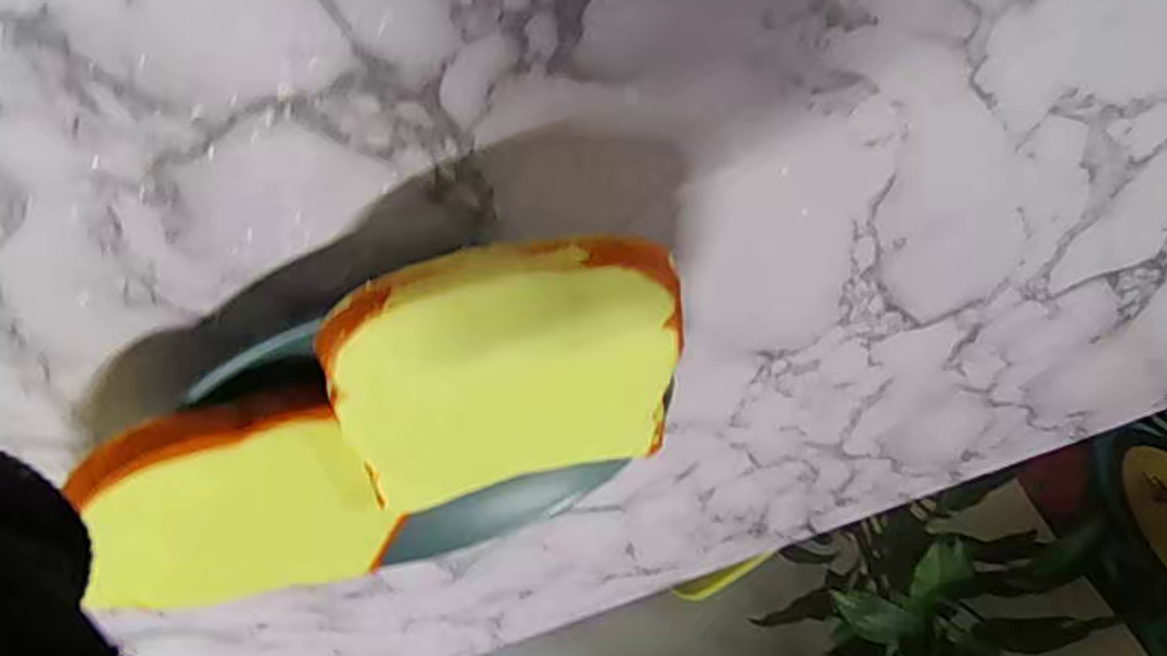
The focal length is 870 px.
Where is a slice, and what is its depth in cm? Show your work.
Location: (499, 355)
Endpoints: (336, 407), (679, 323)
Span in the image = √((679 - 336)² + (407 - 323)²) = 353 px
Physical span ≈ 9.6 cm
Depth = focal length · physical span / span in the image = 870 · 9.6 / 353 = 23.7 cm
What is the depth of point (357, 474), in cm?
29.3
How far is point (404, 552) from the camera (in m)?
0.364
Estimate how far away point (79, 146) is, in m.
0.180
